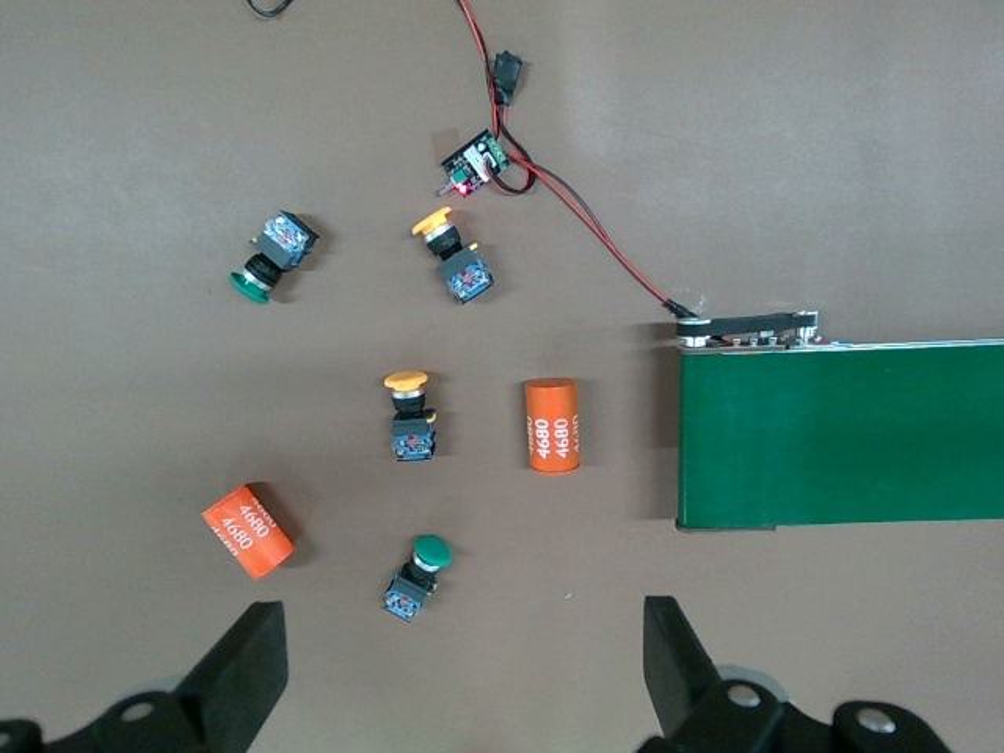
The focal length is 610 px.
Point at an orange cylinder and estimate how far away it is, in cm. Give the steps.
Location: (552, 399)
Opposite edges: (550, 378), (555, 472)
Size in pixels = sqrt((555 - 550)^2 + (472 - 378)^2) = 94 px
Physical size: about 8.2 cm
Distance = focal length * physical size / size in pixels = 610 * 8.2 / 94 = 53.2 cm
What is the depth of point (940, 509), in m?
0.50
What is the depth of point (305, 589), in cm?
61.7
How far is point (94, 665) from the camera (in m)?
0.64
